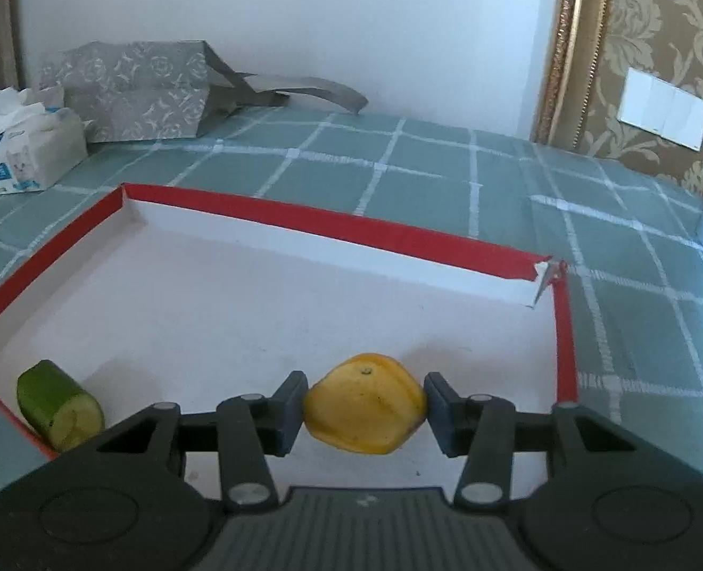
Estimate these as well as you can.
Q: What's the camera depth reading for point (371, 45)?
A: 58.2 cm
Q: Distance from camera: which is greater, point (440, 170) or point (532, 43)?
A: point (532, 43)
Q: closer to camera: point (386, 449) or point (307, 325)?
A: point (386, 449)
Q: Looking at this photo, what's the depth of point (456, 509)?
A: 5.4 cm
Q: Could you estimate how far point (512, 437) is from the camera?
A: 7.3 cm
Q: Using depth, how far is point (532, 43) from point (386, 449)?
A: 65.6 cm
